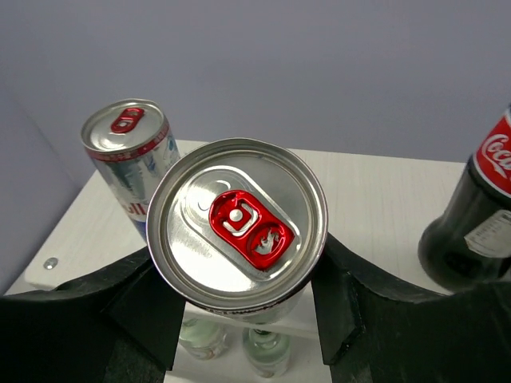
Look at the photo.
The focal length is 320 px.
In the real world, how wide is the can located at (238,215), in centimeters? For the can located at (238,215), the width is 5.0 cm.
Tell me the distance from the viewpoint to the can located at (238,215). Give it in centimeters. Measured from the camera, the can located at (238,215) is 8.7 cm away.
